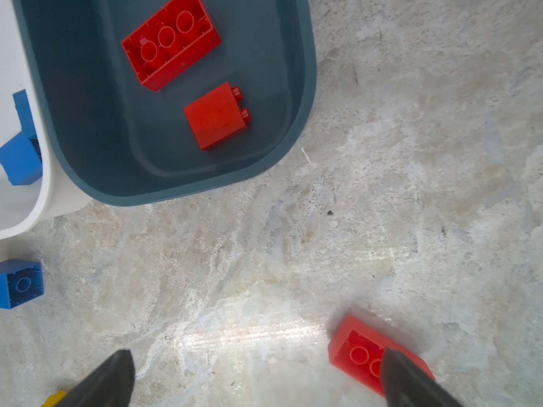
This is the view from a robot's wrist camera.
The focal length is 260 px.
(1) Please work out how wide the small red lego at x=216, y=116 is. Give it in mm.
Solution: 38 millimetres
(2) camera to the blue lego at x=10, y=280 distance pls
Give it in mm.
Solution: 237 millimetres
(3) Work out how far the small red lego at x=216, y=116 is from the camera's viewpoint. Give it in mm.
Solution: 189 millimetres
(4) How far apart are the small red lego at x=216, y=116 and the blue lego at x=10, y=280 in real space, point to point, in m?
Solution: 0.233 metres
